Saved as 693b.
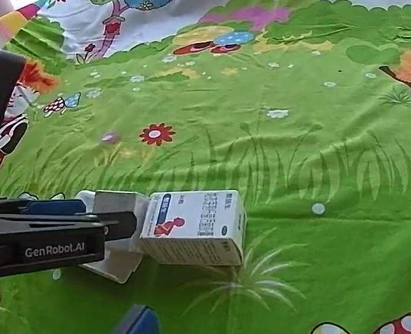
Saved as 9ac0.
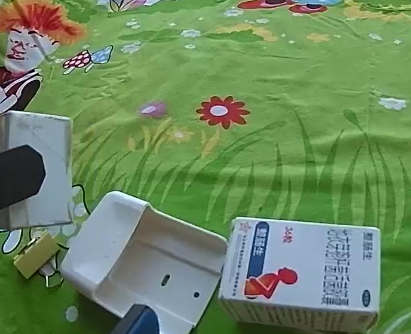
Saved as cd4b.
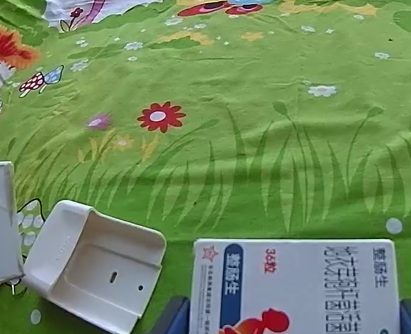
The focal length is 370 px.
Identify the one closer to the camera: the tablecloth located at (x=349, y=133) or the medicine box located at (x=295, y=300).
The medicine box
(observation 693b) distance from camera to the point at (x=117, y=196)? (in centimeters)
27.3 cm
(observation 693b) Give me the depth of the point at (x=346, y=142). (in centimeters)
31.9 cm
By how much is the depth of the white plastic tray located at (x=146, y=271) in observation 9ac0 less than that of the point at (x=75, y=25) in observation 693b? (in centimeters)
40.1 cm
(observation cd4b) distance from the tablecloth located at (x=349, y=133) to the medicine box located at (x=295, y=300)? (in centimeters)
16.6 cm
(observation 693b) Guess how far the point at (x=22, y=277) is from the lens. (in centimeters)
30.4 cm
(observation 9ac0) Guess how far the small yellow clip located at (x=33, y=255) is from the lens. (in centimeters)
21.7 cm
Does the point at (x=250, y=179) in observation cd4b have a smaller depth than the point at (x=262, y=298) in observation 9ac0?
Nope
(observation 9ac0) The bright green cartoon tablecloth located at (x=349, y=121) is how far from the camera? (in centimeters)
24.1 cm
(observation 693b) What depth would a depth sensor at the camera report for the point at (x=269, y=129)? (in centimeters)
35.3 cm
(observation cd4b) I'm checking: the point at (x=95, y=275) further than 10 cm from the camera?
Yep
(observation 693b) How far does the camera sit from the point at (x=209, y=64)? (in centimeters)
46.1 cm
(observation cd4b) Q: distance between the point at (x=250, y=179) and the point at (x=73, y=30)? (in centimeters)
35.5 cm
